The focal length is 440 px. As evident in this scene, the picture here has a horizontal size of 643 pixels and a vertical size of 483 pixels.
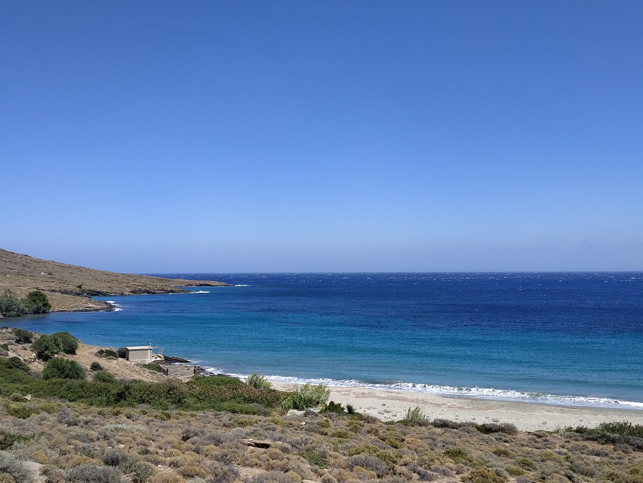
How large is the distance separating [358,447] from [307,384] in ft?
40.7

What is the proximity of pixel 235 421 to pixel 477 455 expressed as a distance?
8.87 meters

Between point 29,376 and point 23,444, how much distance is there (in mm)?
16331

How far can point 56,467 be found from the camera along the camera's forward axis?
28.1 feet

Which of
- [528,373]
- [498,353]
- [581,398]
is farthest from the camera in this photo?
[498,353]

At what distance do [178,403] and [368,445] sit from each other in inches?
437

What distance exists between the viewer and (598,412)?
87.6 ft

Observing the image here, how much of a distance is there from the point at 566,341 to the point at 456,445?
39497mm

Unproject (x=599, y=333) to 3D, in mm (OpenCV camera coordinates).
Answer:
(33911, 11367, 54223)

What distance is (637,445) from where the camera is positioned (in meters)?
18.3

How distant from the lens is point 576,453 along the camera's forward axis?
16943 millimetres

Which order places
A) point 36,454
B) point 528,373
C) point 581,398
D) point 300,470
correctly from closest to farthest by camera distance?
point 36,454
point 300,470
point 581,398
point 528,373

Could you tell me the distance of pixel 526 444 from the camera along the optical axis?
60.2 ft

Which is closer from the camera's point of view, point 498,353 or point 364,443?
point 364,443

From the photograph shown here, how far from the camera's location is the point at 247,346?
158ft

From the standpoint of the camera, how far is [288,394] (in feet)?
83.9

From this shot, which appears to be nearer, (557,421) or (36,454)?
(36,454)

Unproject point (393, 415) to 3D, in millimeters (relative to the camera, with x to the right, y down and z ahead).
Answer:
(4011, 9808, 24463)

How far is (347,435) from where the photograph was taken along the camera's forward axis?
52.4ft

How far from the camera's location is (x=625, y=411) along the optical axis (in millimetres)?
26903

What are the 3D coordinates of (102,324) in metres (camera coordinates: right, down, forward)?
(-32.58, 12.57, 65.00)

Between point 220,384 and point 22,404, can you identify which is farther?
point 220,384

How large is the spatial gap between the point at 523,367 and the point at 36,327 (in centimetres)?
5814
